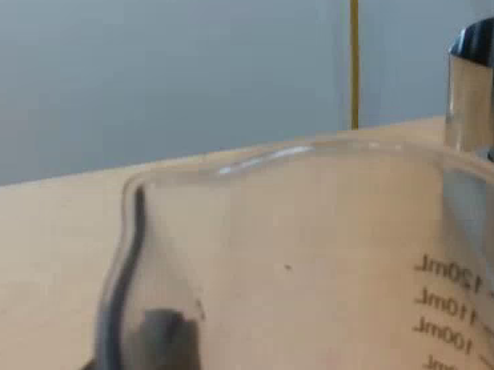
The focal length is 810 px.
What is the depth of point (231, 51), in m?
0.92
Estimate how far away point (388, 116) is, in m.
1.02
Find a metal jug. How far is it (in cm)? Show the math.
Pixel: (470, 93)
Opposite edges: (469, 150), (472, 22)
Apparent span = sqrt((472 - 469)**2 + (150 - 22)**2) = 128 px
Actual span ~ 7.6 cm
Distance from the camera = focal length * actual span / apparent span = 810 * 7.6 / 128 = 48.1 cm
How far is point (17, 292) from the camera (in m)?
0.46
